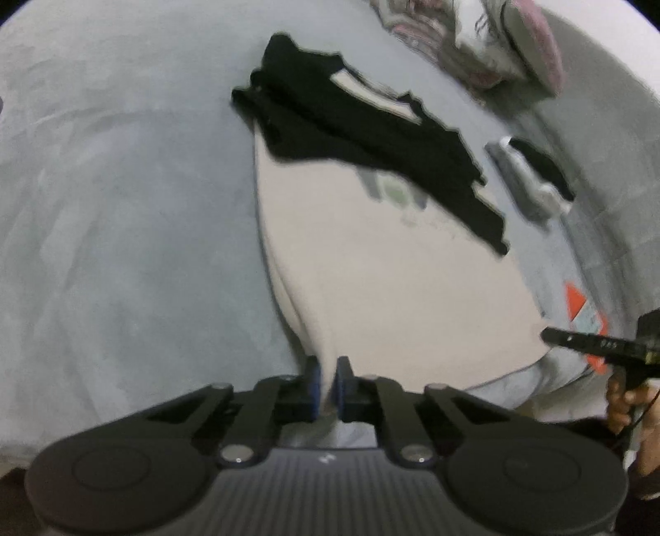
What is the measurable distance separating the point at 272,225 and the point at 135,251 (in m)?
0.087

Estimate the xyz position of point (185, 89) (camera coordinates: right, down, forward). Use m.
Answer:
(-0.122, -0.174, 0.205)

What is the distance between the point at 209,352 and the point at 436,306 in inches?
7.27

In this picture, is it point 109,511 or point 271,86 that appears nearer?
point 109,511

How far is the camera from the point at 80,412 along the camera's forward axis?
0.327 ft

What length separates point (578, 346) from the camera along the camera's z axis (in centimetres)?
26.2

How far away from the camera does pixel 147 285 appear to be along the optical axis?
0.462 feet

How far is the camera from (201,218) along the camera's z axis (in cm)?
17.2

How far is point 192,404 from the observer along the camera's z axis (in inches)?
3.24

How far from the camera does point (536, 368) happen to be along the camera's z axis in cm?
31.5

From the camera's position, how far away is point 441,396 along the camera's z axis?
88mm

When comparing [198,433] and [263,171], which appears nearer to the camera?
[198,433]

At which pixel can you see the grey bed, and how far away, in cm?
(123, 205), 14.7 cm

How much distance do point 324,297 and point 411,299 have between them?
84 mm

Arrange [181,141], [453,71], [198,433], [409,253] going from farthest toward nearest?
1. [453,71]
2. [409,253]
3. [181,141]
4. [198,433]

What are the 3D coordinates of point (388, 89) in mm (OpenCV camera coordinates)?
(102, -329, 422)

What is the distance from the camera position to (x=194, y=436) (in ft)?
0.210

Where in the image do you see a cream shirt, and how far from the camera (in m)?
(371,288), 0.220 m

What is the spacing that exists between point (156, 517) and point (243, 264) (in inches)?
5.95
